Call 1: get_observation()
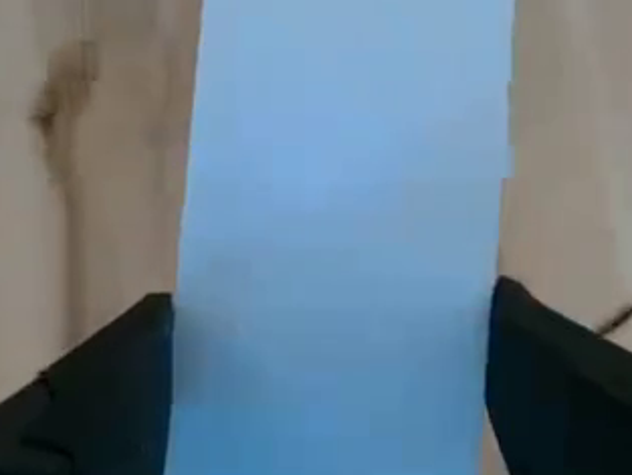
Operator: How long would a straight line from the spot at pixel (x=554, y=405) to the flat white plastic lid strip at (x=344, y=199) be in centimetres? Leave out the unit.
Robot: 3.8
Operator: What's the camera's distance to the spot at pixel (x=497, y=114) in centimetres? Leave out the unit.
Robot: 9.6
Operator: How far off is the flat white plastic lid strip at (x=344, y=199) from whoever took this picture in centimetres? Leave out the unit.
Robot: 9.4
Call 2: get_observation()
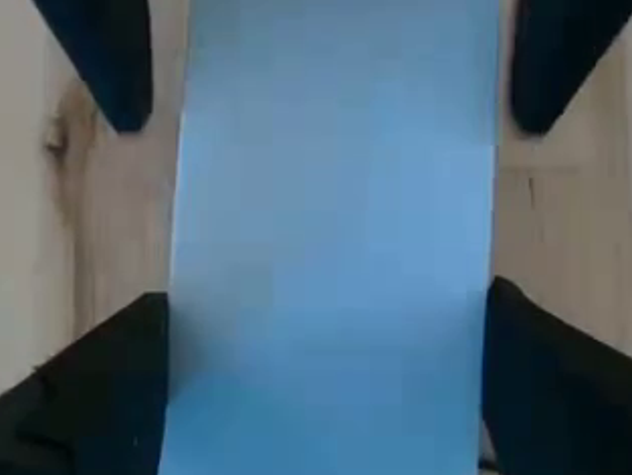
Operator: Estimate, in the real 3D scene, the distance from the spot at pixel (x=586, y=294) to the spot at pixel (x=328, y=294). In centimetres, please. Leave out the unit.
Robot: 6.5
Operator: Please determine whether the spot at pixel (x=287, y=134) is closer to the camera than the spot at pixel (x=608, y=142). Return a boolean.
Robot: true
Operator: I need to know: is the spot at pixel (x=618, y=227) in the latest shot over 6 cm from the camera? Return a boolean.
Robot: true
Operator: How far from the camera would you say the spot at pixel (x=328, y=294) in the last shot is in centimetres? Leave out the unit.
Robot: 9.2
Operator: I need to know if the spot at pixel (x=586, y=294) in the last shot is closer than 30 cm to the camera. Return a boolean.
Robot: true
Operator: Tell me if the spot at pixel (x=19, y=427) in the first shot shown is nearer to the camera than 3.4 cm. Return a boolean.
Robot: false
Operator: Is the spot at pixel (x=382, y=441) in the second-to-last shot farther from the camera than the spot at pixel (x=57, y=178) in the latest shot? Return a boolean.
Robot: false
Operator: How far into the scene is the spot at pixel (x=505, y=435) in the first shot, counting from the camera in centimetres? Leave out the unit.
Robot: 9.5
